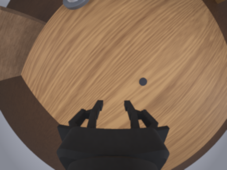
[request] At what distance from the camera does the coin at (142, 81) appear?
[reply] Depth: 23.9 cm.
[request] Is it the case that the spot at pixel (115, 37) is closer to the camera than the spot at pixel (120, 120)?
[reply] Yes.
[request] depth from camera for the spot at pixel (128, 59)
[reply] It's about 22.9 cm away.
[request] Is the separation between the spot at pixel (150, 29) and the camera under 50 cm?
[reply] Yes.
[request] How long would a straight line from the coin at (142, 81) to the spot at pixel (115, 37) be?
[reply] Best guess: 13.6 cm.
[request] In this photo, does the spot at pixel (160, 32) lie less than 10 cm from the point the shot was taken from?
[reply] No.
[request] Can you tell how far the spot at pixel (44, 64) is from the camera?
[reply] Around 24.4 cm.
